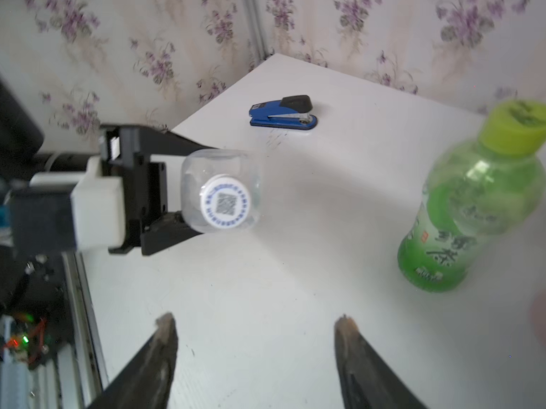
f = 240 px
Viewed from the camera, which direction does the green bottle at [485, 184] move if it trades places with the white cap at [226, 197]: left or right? left
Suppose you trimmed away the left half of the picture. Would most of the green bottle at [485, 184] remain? yes
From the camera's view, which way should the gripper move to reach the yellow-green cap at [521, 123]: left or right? right
